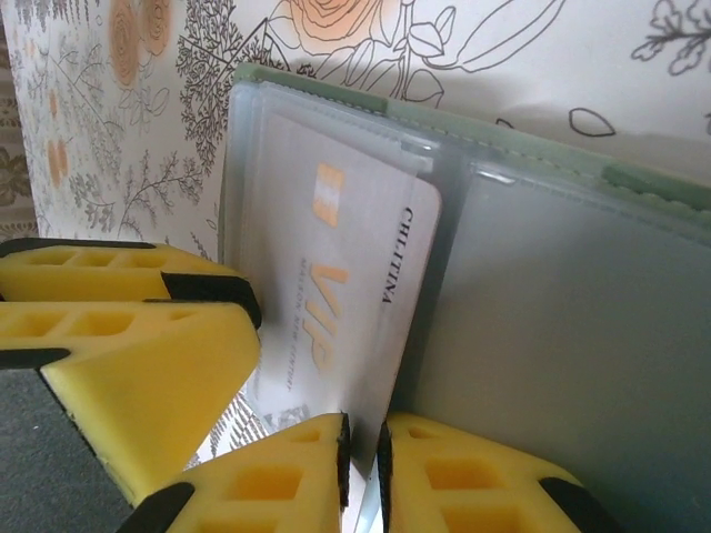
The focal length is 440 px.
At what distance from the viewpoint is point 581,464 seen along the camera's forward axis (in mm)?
66

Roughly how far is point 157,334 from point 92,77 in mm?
222

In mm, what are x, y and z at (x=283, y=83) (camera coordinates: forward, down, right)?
(112, -47, -19)

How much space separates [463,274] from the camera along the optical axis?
7.4cm

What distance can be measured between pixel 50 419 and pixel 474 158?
0.08 m

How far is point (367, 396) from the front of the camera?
0.295 feet

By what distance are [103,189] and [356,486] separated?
0.777 feet

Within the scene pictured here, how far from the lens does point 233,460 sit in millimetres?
69

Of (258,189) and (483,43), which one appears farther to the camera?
(258,189)

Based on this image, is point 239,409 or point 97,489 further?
point 239,409

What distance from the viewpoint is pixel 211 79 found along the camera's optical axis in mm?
141

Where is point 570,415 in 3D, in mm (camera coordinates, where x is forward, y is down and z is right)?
(65, 23, 32)

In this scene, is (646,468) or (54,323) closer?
(646,468)

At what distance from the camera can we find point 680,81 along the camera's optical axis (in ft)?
0.18

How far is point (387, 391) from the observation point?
0.279 ft

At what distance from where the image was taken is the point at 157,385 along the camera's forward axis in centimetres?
8.2

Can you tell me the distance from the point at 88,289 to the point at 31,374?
41mm

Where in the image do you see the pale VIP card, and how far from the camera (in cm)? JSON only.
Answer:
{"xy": [334, 278], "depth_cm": 9.4}
